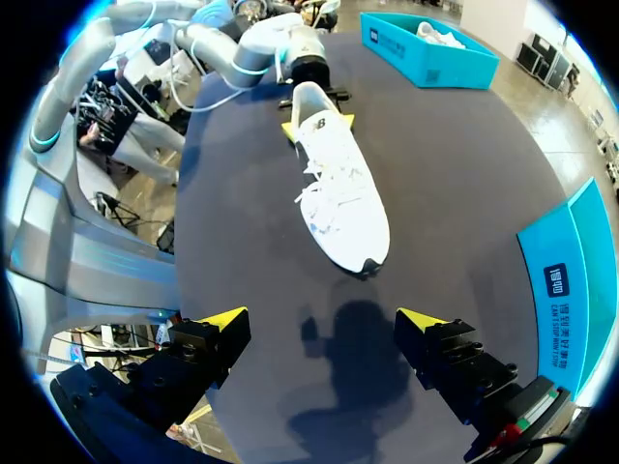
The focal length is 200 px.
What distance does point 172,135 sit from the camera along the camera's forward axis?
3.762 feet

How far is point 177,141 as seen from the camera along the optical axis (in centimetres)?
122.3

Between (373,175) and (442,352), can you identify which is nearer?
(442,352)

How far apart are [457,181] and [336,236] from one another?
249 millimetres

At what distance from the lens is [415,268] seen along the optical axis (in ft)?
0.882

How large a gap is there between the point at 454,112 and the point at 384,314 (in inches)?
18.25

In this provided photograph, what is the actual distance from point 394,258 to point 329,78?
33.8 centimetres

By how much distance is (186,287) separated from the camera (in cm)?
31.5

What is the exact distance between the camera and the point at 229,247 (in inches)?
12.67

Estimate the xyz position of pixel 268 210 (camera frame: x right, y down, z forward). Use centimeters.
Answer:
(-9.1, -4.6, 32.9)

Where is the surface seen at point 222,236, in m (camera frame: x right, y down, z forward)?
(-0.178, -0.002, 0.330)

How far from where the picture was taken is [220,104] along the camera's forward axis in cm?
46.4

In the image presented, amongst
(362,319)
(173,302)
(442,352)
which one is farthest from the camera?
(173,302)

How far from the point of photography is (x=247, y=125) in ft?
1.329

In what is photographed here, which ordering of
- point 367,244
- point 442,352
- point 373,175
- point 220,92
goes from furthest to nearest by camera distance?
point 220,92 > point 373,175 > point 367,244 > point 442,352

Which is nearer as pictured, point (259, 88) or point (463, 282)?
point (463, 282)

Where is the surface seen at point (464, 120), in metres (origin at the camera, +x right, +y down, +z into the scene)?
(0.327, -0.271, 0.327)

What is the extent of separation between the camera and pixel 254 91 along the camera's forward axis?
0.451m

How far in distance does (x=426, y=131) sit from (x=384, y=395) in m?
0.471

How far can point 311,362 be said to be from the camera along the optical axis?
254 mm

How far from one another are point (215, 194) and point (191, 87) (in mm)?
3448

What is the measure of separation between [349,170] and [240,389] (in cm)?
37.8

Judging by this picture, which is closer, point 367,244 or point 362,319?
point 367,244
